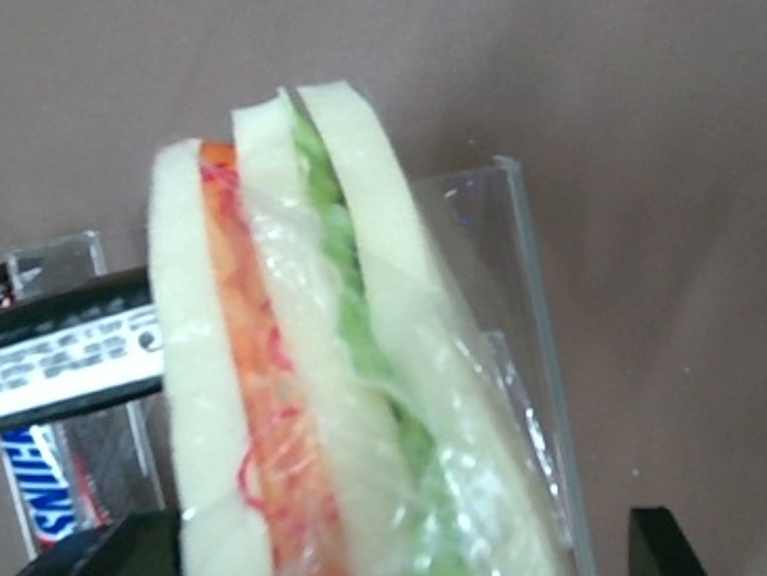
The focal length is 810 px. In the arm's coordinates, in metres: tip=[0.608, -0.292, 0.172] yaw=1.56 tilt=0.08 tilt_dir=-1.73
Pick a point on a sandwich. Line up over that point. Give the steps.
Sandwich: at (344, 428)
Spot straight below the gripper: (407, 519)
Offset right in the image ≈ -0.005 m
Offset up in the image ≈ 0.029 m
Image right, in the arm's axes = (cos(yaw), sin(yaw)) = (cos(1.56), sin(1.56)) = (0.011, 1.000)
Image up, in the arm's axes = (-sin(yaw), cos(yaw)) = (-1.000, 0.011)
Move = offset right * image right + offset up * image up = -0.005 * (0.011, 1.000) + 0.029 * (-1.000, 0.011) = (-0.029, -0.005) m
Goal = tip + move = (0.608, -0.292) + (-0.029, -0.005) = (0.579, -0.297) m
Length of the move = sqrt((-0.029)^2 + (-0.005)^2) = 0.029 m
Lined up to begin with (within 0.02 m)? 0.029 >= 0.02, so no
